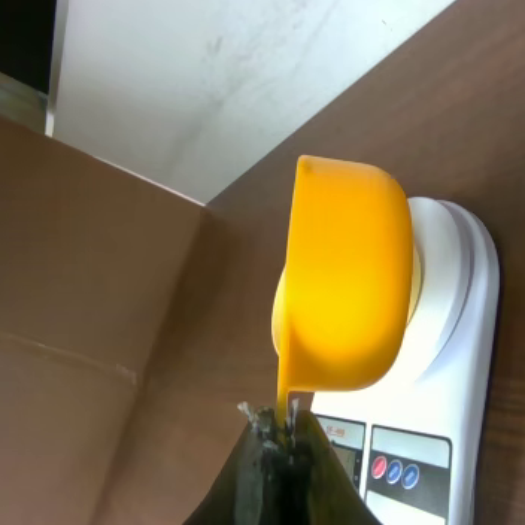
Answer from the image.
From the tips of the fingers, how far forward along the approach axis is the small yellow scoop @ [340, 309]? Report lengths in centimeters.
1.7 cm
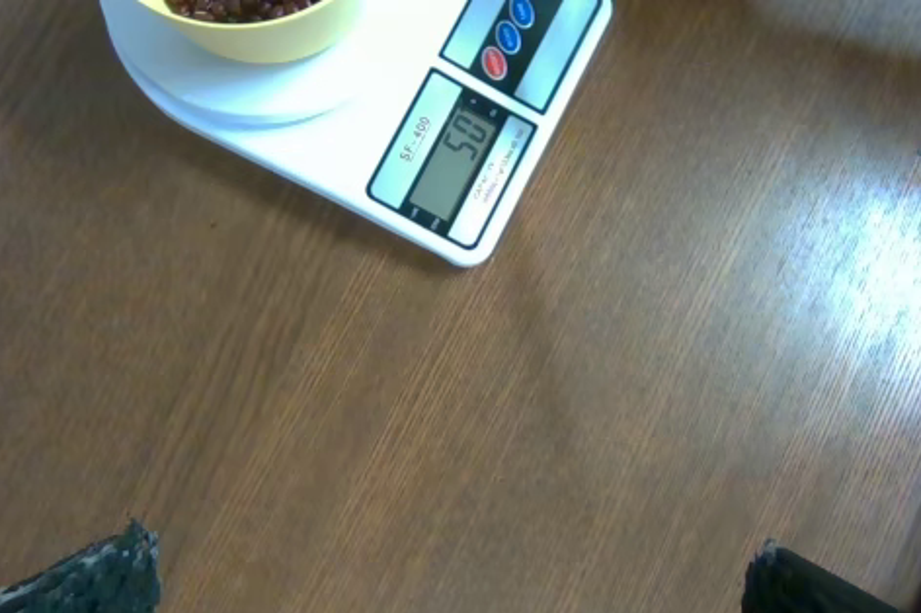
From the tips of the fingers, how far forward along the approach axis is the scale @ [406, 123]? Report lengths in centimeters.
23.1 cm
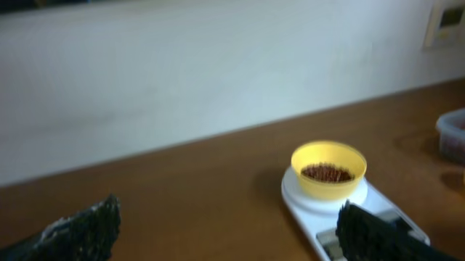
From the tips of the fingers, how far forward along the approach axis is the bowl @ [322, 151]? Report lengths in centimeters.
32.0 cm
